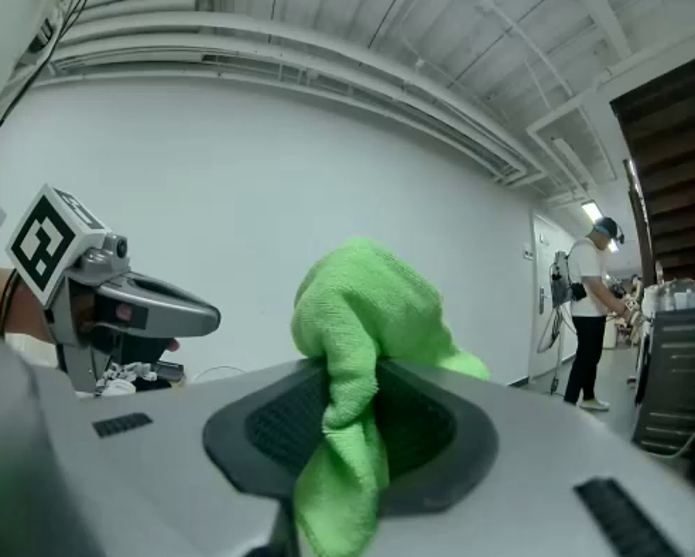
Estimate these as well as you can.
- which is nearer, pixel 332,130 or pixel 503,300
= pixel 332,130
- which is nearer, pixel 413,113 or pixel 366,290
= pixel 366,290
- which is nearer, pixel 373,106 or pixel 328,376
= pixel 328,376
